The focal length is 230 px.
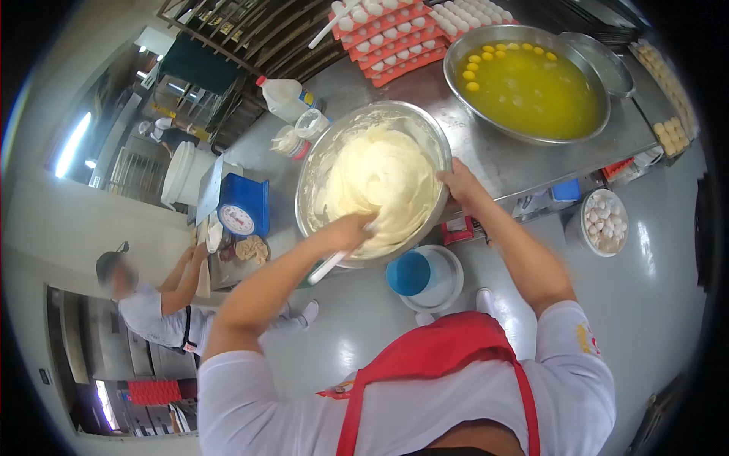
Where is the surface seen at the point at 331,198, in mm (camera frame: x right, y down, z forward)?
(-75, -96, 664)

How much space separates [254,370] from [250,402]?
5.1cm

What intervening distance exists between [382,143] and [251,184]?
0.574 metres

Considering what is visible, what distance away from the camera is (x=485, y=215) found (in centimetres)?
34.1

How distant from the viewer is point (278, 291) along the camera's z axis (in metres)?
0.324

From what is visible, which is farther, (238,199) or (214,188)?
(238,199)

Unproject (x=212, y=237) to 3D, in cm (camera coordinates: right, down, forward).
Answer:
(-69.8, 2.7, 96.8)

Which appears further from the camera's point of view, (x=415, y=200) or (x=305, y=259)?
(x=415, y=200)

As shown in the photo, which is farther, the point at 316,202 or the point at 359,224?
the point at 316,202

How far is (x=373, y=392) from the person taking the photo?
201 mm

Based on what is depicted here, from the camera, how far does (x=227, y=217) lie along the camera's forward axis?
33.26 inches

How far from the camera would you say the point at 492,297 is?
3.760 ft

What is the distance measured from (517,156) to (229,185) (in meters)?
0.989

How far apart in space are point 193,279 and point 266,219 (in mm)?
618

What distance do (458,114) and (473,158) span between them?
158 millimetres

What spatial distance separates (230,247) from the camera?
1.008m

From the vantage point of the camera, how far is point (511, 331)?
1122 millimetres

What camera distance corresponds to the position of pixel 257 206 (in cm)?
87.3

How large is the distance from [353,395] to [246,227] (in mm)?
832

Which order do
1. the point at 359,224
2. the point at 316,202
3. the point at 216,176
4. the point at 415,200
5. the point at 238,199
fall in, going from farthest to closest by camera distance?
the point at 238,199 → the point at 216,176 → the point at 316,202 → the point at 415,200 → the point at 359,224

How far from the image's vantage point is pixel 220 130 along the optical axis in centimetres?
121.6

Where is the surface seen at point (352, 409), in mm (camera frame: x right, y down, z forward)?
(-5, 168, 175)

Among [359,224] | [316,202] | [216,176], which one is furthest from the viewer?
[216,176]
